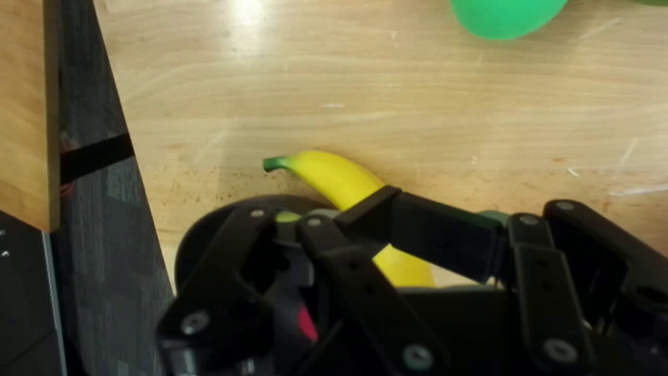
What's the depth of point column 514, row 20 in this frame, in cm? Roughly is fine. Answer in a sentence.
Point column 514, row 20 sits 19 centimetres from the camera.
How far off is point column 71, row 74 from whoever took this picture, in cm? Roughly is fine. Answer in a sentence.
Point column 71, row 74 sits 132 centimetres from the camera.
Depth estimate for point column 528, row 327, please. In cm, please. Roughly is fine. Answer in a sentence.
Measured from the camera, point column 528, row 327 is 7 centimetres away.
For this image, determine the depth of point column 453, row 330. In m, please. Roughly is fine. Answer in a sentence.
The range from the camera to point column 453, row 330 is 0.08 metres.
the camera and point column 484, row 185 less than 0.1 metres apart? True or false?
false
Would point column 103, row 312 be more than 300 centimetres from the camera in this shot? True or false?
false
